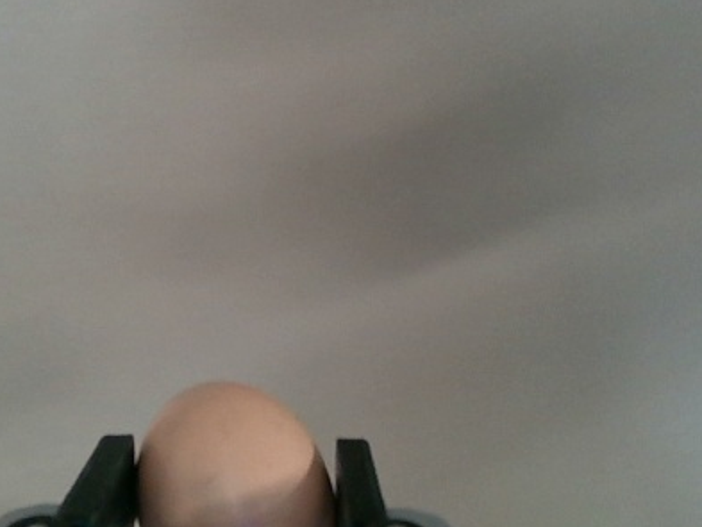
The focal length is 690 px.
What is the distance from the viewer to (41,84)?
0.27 meters

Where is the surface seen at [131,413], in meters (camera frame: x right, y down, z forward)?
(-0.111, 0.076, 0.343)

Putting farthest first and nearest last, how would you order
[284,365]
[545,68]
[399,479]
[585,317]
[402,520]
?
[399,479], [585,317], [284,365], [545,68], [402,520]

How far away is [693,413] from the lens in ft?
1.37

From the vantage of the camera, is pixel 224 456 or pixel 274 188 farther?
pixel 274 188

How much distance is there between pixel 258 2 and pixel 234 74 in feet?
0.10

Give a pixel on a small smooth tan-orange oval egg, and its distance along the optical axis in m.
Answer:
(236,502), 0.147 m

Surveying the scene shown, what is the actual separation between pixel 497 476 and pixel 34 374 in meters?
0.26

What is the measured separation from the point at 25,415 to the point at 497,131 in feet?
0.87

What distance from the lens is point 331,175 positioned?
308 mm

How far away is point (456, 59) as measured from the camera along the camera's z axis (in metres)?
0.29

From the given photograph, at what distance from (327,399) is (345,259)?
0.263 feet

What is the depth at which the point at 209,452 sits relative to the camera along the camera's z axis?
0.15 m

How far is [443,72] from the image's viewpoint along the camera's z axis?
0.973 feet

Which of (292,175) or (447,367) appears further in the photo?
(447,367)

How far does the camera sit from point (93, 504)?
0.13 m

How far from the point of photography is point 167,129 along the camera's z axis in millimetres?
283

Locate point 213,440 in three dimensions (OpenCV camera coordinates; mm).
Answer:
(-31, 40, 155)
